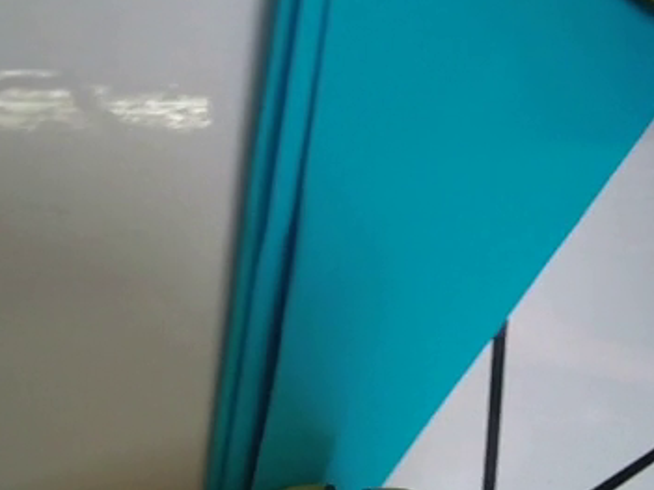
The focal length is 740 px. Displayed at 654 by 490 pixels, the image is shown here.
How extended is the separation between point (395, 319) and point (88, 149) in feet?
0.159

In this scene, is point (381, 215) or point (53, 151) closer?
point (53, 151)

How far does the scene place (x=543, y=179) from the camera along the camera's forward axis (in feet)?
0.390

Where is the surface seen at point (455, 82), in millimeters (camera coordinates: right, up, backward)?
(18, 22, -100)

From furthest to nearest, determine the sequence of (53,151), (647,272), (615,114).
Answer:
(647,272), (615,114), (53,151)

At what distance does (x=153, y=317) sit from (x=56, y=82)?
25mm

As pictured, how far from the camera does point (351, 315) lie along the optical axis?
0.310 feet

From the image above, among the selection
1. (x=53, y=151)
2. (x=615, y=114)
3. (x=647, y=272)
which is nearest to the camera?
(x=53, y=151)

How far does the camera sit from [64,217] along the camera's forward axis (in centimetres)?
6.8

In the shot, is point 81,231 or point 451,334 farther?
point 451,334

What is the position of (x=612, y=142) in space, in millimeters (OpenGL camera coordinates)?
(51, 18, -131)

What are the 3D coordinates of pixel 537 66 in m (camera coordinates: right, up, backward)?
(0.032, 0.027, -0.112)

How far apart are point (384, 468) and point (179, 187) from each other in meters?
0.052

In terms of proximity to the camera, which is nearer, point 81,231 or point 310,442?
point 81,231

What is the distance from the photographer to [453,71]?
100 millimetres

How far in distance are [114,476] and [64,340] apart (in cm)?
1.6

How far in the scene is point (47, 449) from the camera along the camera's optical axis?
70mm

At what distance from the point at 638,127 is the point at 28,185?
0.112 meters

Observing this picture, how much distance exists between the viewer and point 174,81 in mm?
73

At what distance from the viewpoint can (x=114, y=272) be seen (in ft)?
0.236

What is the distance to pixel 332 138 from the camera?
0.087 m

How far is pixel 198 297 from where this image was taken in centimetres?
7.9

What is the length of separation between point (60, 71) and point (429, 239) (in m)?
0.055
